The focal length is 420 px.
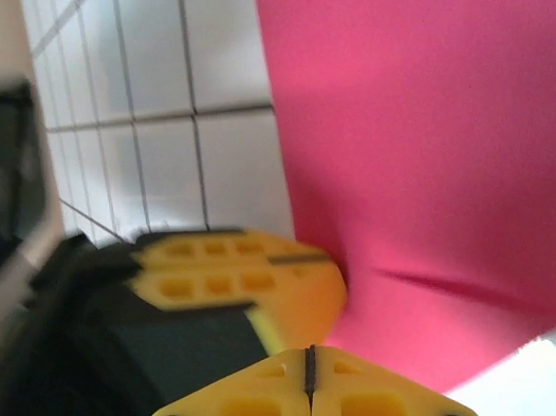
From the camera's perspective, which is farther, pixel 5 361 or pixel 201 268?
pixel 201 268

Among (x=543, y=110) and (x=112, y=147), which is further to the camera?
(x=112, y=147)

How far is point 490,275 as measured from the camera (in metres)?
0.10

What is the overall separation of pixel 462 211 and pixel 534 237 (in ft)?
0.06

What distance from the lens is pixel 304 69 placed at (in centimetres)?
13.9

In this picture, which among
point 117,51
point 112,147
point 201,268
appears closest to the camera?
point 201,268

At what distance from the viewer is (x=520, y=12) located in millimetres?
82

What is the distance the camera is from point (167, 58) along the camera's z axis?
228mm

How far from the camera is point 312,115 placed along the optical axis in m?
0.14

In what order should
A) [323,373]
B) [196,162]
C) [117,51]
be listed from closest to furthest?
1. [323,373]
2. [196,162]
3. [117,51]

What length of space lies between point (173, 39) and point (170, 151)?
0.06 metres

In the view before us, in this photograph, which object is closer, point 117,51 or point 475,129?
point 475,129

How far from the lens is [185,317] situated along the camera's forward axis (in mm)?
108

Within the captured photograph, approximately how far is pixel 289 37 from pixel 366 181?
0.189 feet

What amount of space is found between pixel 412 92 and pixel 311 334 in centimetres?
7.4

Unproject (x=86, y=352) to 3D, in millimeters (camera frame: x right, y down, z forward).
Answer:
(-50, 37, 109)

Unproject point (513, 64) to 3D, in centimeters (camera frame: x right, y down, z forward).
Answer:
(4.9, -3.0, 8.5)

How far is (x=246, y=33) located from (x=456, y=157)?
10.1 centimetres

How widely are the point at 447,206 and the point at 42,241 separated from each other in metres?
0.69

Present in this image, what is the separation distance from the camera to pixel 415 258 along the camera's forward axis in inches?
4.50

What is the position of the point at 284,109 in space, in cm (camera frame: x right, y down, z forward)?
(0.3, -3.6, 15.2)

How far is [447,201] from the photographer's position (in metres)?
0.10

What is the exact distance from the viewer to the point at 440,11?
0.10m
